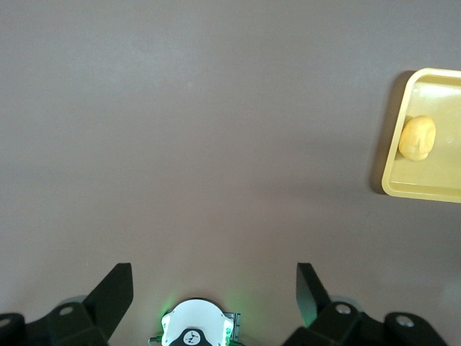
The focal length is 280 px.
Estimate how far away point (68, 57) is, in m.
0.566
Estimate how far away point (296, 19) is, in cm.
53.5
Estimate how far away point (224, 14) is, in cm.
53.8
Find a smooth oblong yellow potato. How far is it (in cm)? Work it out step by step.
Location: (418, 133)
Opposite edges: (411, 160), (423, 115)
Size in pixels = √((423 - 411)² + (160 - 115)²) = 47 px
Physical size ≈ 9.1 cm
Depth = focal length · physical size / size in pixels = 280 · 9.1 / 47 = 54.2 cm
